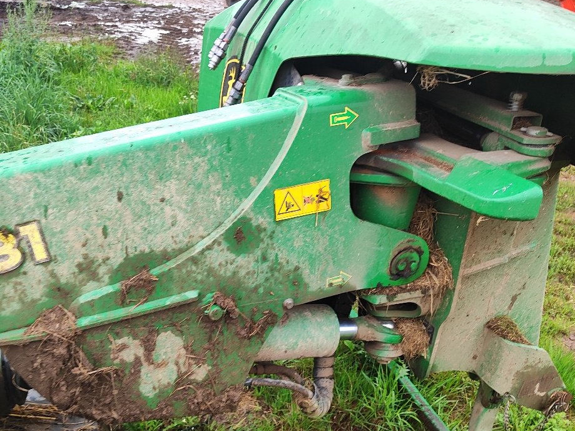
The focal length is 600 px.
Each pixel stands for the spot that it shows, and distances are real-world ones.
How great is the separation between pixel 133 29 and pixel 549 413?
8.26 m

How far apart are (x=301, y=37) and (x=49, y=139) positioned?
3387 millimetres

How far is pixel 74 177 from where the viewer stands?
104 cm

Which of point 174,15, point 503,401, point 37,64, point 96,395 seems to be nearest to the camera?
point 96,395

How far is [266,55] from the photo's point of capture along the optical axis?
1662 mm

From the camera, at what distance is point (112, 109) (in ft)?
16.9

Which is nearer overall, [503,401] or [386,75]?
[386,75]

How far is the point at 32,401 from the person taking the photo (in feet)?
5.93

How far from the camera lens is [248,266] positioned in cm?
123

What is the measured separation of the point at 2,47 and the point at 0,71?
2.46 feet

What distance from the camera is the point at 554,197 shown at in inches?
66.4

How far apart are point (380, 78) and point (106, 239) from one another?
2.29 ft

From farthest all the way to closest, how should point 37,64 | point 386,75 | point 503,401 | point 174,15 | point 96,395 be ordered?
1. point 174,15
2. point 37,64
3. point 503,401
4. point 386,75
5. point 96,395

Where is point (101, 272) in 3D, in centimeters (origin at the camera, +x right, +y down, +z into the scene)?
(-35, 11, 110)

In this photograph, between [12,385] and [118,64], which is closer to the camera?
[12,385]

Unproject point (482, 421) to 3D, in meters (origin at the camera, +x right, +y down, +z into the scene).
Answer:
(0.60, 0.63, 1.87)

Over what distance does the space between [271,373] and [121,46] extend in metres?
6.84

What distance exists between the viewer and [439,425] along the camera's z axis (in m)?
2.23

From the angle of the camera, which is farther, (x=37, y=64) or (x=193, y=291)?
(x=37, y=64)

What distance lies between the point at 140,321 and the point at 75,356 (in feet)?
0.45

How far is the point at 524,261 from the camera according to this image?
1673 millimetres

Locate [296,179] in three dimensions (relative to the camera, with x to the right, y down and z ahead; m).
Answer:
(0.02, -0.07, 1.22)

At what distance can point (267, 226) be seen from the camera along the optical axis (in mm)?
1222
